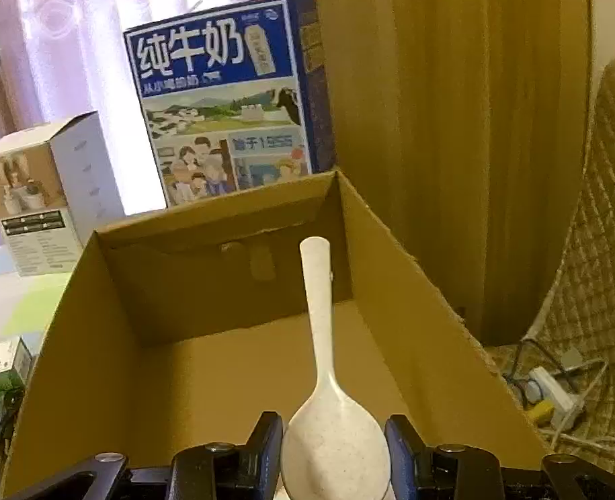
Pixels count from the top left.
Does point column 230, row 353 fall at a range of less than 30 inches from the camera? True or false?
True
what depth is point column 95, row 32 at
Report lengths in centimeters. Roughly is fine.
132 centimeters
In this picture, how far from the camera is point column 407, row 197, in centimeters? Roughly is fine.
79 centimeters
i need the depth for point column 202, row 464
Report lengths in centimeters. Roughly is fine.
9 centimeters
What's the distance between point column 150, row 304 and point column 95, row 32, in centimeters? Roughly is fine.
125 centimeters
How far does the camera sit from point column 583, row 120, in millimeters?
760 millimeters
